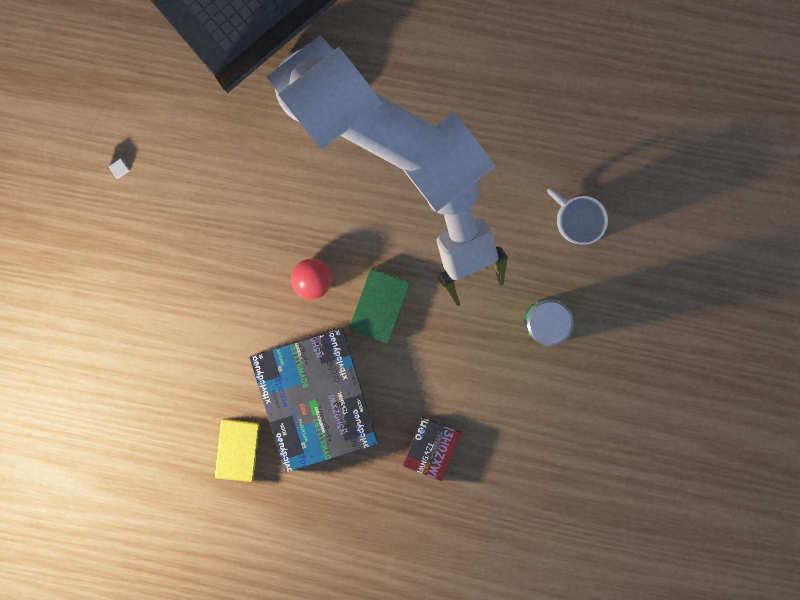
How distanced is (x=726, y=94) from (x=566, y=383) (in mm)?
539

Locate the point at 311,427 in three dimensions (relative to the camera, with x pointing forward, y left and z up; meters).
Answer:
(4.760, 0.143, -0.206)

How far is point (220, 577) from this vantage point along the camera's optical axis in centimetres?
481.9

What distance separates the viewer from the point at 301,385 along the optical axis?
475.9 cm

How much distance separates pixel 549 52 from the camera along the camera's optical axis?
188.89 inches

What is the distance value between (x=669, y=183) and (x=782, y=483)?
52.5 centimetres

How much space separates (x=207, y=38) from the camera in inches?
188.37

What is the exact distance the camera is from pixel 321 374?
15.611 ft

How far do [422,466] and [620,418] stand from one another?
13.16 inches

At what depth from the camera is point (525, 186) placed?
4803mm

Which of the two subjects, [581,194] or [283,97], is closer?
[283,97]

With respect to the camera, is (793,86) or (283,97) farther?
(793,86)

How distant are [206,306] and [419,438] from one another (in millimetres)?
409

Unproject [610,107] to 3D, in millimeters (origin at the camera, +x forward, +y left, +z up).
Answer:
(4800, -343, 314)

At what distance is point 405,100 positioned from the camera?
480.0 centimetres

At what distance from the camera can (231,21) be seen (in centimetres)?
478.3

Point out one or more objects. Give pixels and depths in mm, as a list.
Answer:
- sponge [379, 305]: 4779 mm
